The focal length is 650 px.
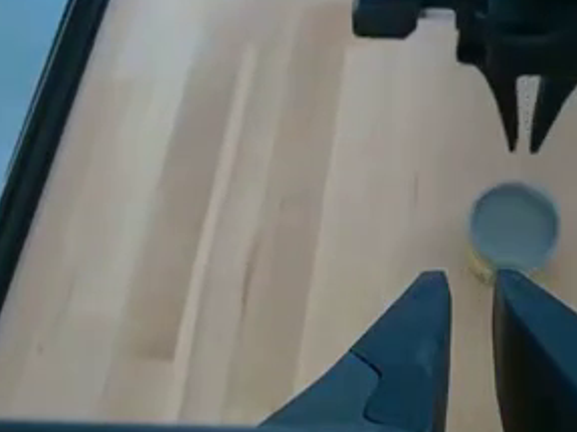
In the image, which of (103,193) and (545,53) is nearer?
(545,53)

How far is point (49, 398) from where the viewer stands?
0.522 m

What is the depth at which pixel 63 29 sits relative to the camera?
64.5cm

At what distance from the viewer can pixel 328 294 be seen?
1.656ft

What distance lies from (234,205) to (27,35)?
1.517 metres

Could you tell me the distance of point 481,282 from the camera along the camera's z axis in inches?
18.91

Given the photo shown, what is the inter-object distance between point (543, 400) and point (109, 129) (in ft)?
1.878

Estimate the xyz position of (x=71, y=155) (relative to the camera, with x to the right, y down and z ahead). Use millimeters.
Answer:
(-184, -53, 602)

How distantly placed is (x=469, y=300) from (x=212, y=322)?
0.196 meters

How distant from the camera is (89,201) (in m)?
0.581

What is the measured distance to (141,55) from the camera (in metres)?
0.632

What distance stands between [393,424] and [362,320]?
439 millimetres

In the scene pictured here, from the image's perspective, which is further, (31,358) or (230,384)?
(31,358)

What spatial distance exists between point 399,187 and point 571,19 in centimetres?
29.6

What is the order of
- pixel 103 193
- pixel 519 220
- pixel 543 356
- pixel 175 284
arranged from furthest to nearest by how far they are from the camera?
pixel 103 193
pixel 175 284
pixel 519 220
pixel 543 356

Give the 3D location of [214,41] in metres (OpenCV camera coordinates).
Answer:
(-0.067, -0.164, 0.622)

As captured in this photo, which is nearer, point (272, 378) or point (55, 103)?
point (272, 378)

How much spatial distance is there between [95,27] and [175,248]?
0.815ft

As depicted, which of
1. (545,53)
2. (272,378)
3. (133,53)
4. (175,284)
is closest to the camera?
(545,53)

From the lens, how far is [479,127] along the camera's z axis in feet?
1.737

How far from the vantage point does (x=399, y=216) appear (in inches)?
20.33

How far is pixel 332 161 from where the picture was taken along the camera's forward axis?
0.548 m

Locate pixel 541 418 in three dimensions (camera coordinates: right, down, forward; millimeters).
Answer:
(30, 24, 74)
